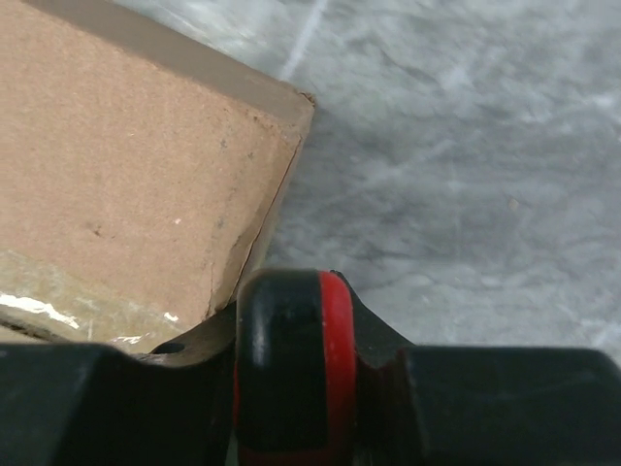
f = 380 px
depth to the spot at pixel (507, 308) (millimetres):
216
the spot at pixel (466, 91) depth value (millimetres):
176
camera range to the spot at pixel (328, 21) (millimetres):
167
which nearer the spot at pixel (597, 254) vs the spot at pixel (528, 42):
spot at pixel (528, 42)
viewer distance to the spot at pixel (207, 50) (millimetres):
168
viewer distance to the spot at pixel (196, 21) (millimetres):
169
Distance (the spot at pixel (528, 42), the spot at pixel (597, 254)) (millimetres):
117
